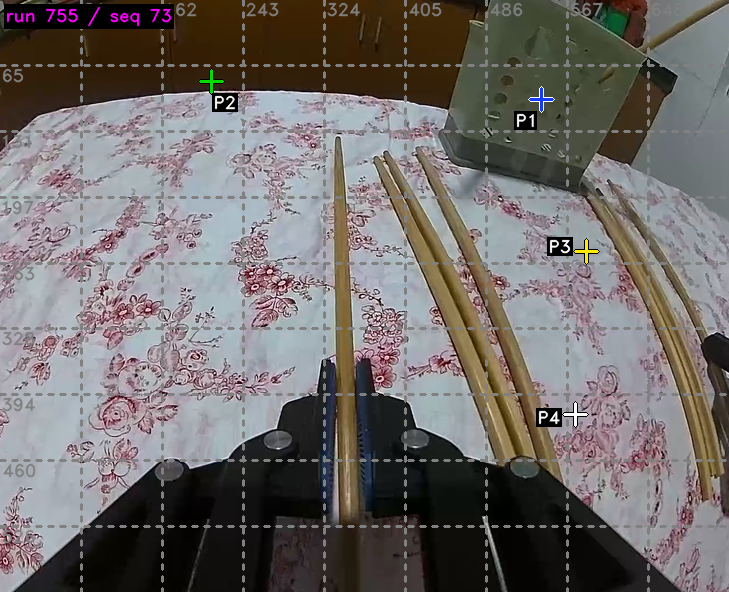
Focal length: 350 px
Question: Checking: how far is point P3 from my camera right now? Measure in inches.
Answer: About 8.5 in.

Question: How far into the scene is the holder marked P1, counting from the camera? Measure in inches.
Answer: About 7.9 in.

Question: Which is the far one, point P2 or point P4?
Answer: Point P2.

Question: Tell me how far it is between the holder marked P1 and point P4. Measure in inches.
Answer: About 8.2 in.

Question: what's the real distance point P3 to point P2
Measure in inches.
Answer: About 55.8 in.

